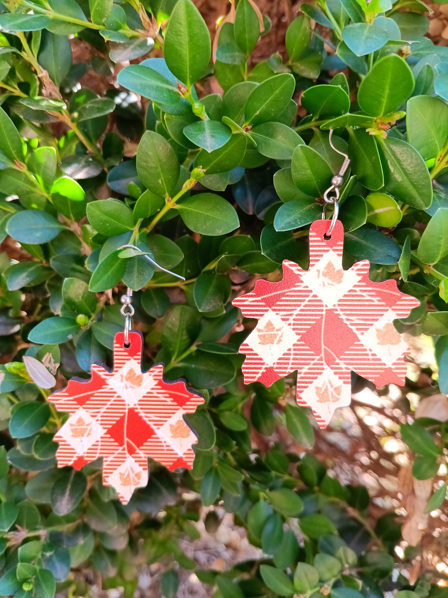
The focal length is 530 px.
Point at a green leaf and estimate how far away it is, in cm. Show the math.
Pixel: (405, 173)
Opposite edges: (386, 137), (424, 209)
Size in pixels = √((424 − 386)² + (209 − 137)²) = 81 px
Real size ≈ 2.0 cm
Depth = focal length × real size ÷ size in pixels = 530 × 2.0 ÷ 81 = 13.1 cm
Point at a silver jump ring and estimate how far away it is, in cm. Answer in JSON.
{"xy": [333, 218], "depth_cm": 14.3}
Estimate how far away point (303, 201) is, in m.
0.15
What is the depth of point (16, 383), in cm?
18.1
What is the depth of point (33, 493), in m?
0.19
